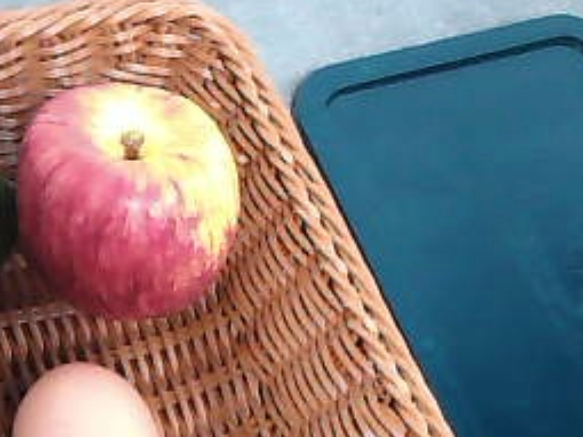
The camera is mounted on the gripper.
For the red apple @ <126, 168>, the width is 6.7 cm.
distance from the egg @ <85, 431> to the red apple @ <126, 168> is roughly 8.0 cm
